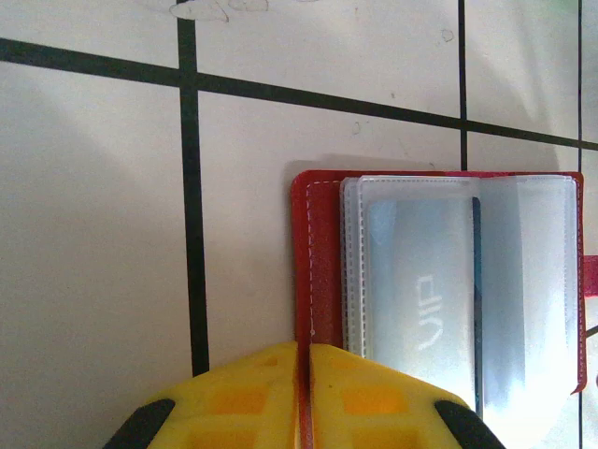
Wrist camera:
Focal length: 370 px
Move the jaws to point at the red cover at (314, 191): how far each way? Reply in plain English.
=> Approximately 0.003 metres to the right and 0.039 metres up.
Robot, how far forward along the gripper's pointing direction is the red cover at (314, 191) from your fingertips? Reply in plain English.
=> About 0.019 metres.
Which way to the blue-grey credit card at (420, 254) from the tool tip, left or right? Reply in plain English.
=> My answer: right.
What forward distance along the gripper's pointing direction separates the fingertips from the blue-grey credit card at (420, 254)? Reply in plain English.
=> The blue-grey credit card at (420, 254) is 0.019 metres ahead.
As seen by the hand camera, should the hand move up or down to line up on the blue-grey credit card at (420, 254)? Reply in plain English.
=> Up, as the camera sees it.
